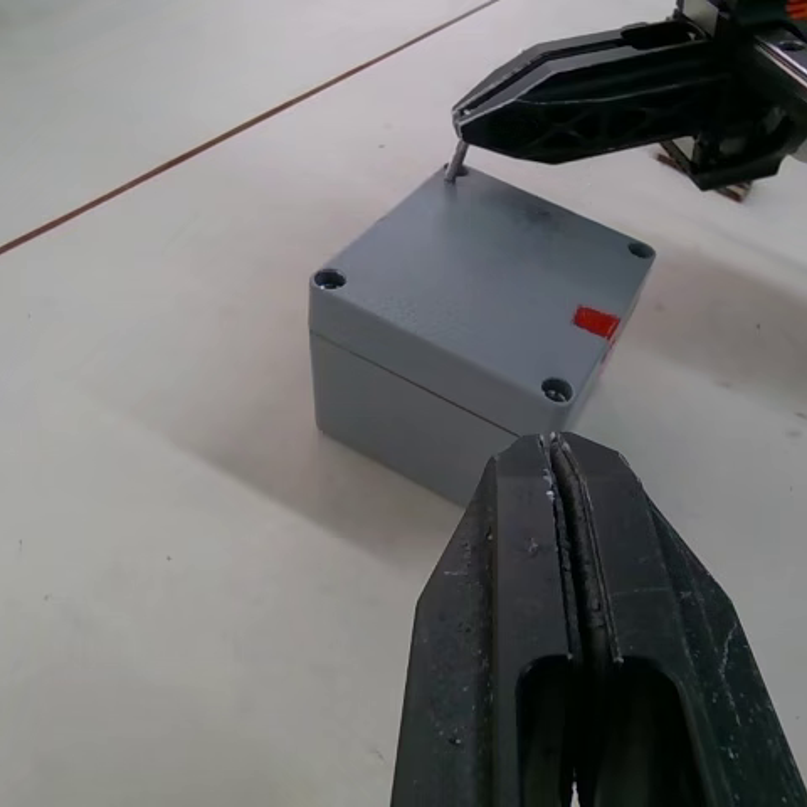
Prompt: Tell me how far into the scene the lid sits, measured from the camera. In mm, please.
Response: 172

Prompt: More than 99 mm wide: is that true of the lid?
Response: no

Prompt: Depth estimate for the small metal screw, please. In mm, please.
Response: 199

